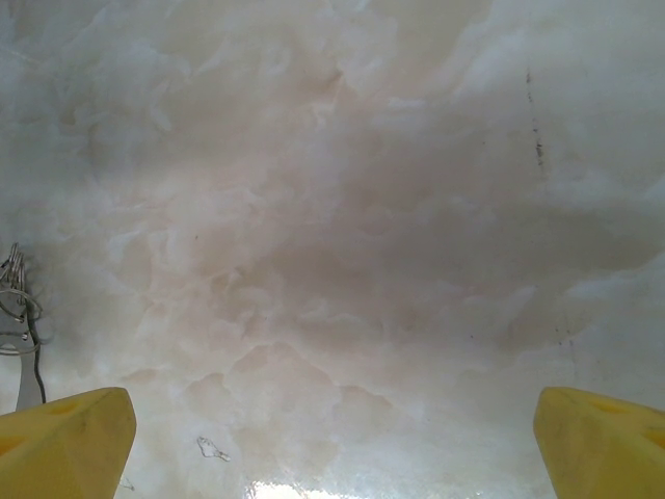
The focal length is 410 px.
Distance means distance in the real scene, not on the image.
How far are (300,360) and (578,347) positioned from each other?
9.1cm

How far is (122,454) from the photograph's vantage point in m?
0.09

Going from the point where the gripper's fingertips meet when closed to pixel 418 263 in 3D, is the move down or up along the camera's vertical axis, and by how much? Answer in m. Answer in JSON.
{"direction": "up", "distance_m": 0.032}

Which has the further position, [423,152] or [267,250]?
[267,250]

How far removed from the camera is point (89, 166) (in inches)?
8.27

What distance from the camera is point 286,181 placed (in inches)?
6.40

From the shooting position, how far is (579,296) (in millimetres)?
120

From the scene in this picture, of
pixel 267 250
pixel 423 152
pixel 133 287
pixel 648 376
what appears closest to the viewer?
pixel 648 376

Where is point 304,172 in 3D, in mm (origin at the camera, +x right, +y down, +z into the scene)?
(-11, -32, 160)

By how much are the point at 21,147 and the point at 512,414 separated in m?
0.28

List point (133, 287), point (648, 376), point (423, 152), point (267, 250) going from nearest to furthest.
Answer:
point (648, 376) < point (423, 152) < point (267, 250) < point (133, 287)

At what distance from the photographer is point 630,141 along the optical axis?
118 mm

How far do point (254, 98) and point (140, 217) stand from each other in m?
0.08

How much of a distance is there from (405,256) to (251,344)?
70 millimetres

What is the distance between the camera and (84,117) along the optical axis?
8.46 inches

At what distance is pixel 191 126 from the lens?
7.29 inches

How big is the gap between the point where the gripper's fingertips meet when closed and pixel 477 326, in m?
0.06

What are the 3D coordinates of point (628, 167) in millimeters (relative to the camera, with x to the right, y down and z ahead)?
(86, -25, 118)

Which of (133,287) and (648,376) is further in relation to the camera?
(133,287)

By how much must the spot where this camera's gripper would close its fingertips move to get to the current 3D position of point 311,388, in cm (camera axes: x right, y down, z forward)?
(-0.9, 1.4, 5.7)

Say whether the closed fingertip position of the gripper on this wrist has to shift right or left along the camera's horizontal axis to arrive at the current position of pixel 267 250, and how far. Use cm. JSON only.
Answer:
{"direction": "left", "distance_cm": 2.7}

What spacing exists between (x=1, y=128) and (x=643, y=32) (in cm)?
31.7

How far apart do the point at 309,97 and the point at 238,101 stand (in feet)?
0.11

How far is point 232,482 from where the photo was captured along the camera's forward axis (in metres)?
0.16

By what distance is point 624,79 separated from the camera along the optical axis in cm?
12.0

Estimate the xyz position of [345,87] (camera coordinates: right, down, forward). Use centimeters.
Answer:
(0.5, -6.4, 15.6)
